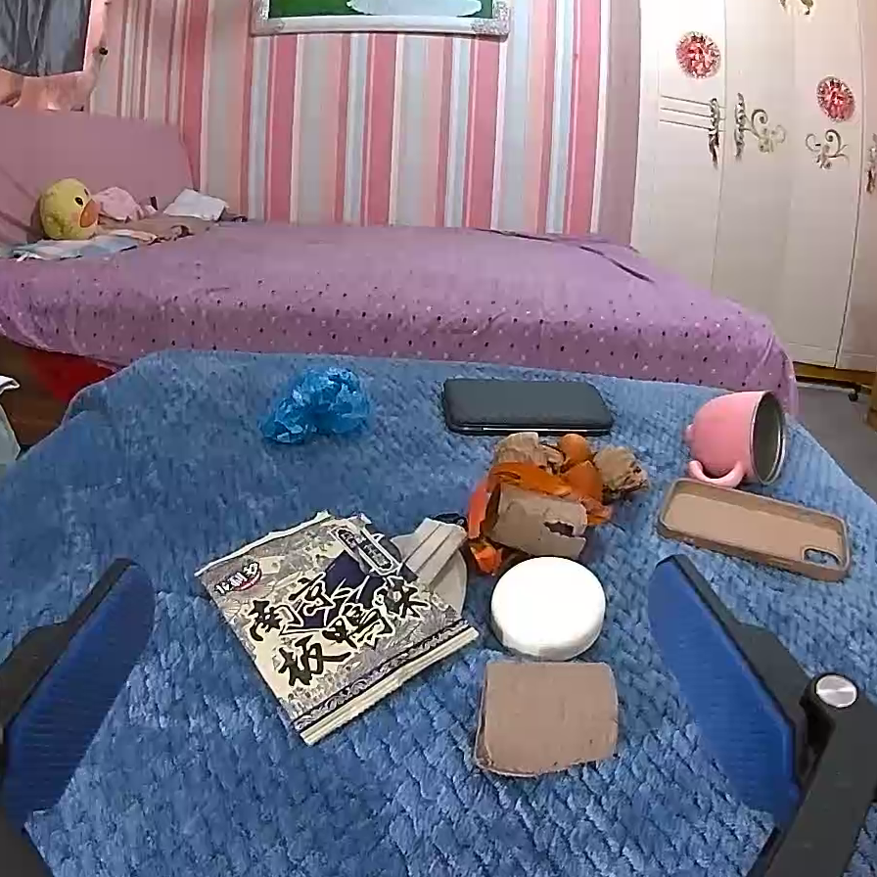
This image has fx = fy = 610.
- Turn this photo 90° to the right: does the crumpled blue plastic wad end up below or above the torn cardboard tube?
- Above.
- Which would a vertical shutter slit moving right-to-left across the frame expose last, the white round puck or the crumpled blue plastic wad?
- The crumpled blue plastic wad.
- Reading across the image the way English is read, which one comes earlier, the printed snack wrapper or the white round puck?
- The printed snack wrapper.
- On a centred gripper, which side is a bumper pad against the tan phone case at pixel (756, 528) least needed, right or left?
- Left.
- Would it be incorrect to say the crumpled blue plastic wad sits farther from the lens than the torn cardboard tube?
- No.
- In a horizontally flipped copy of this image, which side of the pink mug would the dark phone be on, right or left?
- Right.
